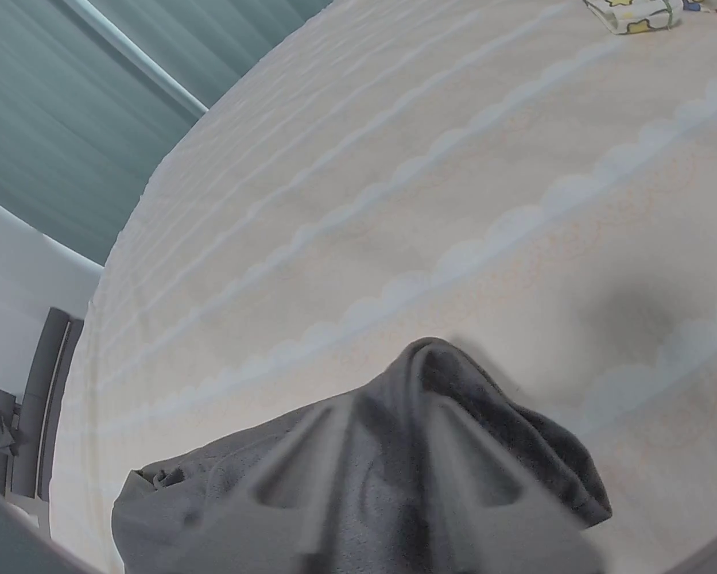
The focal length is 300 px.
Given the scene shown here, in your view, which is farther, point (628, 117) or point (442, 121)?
point (442, 121)

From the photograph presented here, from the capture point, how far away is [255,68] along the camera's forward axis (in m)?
0.793

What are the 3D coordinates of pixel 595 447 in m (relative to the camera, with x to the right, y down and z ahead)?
(0.074, 0.054, 0.074)

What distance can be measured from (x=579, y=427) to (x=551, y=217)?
3.24 inches

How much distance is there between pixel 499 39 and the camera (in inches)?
6.66

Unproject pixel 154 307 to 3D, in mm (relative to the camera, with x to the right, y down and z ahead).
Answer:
(-259, 32, 341)

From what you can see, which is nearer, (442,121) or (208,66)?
(442,121)

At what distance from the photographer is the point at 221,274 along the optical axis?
0.260 m

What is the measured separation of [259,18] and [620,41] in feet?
4.693

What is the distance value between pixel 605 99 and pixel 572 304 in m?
0.115

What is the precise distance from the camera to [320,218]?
0.203m

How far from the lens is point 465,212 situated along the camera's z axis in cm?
13.5

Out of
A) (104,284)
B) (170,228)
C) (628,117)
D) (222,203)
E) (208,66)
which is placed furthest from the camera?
(208,66)

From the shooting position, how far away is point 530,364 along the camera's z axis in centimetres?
9.6

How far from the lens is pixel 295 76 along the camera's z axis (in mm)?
427

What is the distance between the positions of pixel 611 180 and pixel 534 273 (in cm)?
5.6

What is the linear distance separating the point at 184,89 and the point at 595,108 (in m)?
1.622

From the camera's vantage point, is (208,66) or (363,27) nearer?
(363,27)

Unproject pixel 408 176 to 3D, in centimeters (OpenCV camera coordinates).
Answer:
(3.0, -6.6, 16.8)

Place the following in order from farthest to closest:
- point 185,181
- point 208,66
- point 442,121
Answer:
point 208,66 → point 185,181 → point 442,121

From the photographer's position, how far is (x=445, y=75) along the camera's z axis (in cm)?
18.8

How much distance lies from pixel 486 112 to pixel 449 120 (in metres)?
0.025

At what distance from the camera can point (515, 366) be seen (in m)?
0.100
